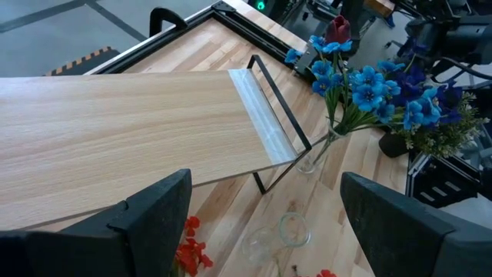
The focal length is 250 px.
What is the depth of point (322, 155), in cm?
59.5
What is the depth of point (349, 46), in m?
0.308
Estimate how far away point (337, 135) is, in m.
0.453
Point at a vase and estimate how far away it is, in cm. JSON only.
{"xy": [392, 142], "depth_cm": 66.8}
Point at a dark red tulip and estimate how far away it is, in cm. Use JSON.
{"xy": [337, 35], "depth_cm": 33.1}
